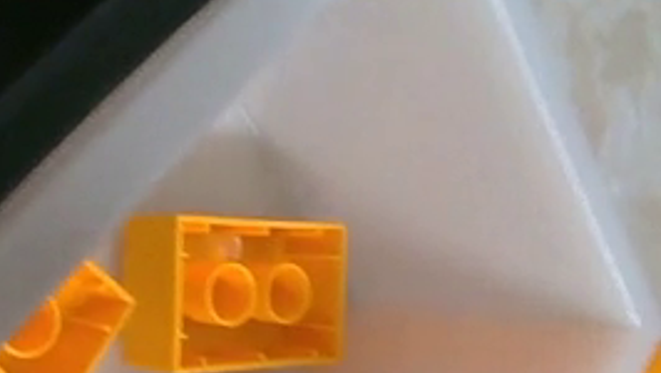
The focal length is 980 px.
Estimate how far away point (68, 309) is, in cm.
17.8
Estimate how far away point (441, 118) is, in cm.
19.7
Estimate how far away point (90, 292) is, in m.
0.179
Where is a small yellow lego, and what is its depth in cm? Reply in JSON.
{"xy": [239, 294], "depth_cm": 20.2}
